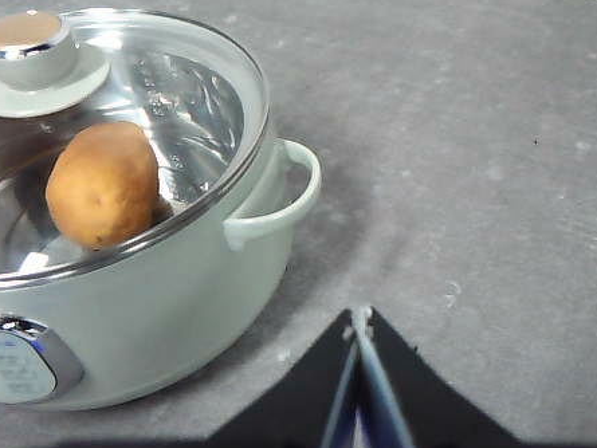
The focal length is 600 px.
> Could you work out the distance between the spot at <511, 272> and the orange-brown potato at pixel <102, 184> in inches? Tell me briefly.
I'd say 11.0 in.
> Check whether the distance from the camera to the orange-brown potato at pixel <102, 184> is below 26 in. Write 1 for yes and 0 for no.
1
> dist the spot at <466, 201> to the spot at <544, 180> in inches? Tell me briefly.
About 2.8 in, straight-line.
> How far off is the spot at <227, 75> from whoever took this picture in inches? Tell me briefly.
That's 15.6 in.
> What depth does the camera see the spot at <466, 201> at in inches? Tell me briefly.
The depth is 18.7 in.
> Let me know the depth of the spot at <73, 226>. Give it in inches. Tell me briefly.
I'd estimate 14.8 in.
